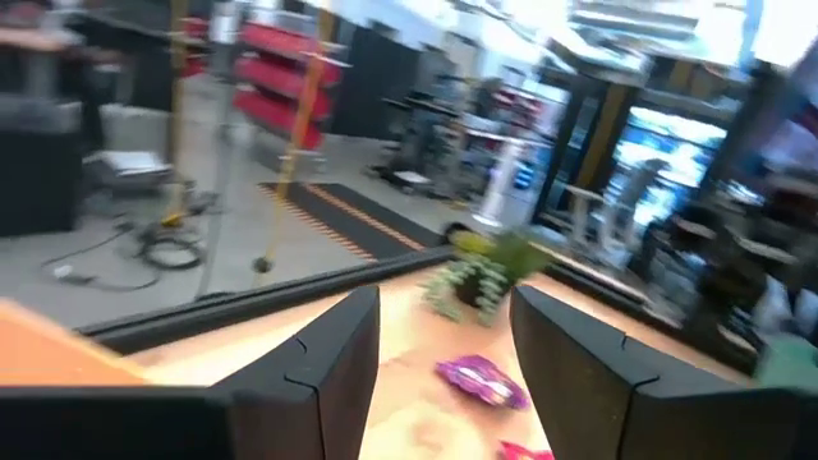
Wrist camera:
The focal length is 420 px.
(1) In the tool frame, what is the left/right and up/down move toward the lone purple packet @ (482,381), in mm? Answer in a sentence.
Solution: Shift 51 millimetres right and 193 millimetres down.
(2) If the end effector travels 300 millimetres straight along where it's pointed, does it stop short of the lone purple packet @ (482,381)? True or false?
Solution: False
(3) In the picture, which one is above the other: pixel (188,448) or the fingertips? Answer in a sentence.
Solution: The fingertips appear above pixel (188,448) in the picture.
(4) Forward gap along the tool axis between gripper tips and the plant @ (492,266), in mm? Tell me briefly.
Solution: Something like 370 millimetres.
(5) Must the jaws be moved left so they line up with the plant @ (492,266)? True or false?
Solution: False
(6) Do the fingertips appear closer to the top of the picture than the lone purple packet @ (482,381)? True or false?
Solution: True.
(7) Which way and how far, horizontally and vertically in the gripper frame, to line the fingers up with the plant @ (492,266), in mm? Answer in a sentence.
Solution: Move 87 millimetres right and 155 millimetres down.
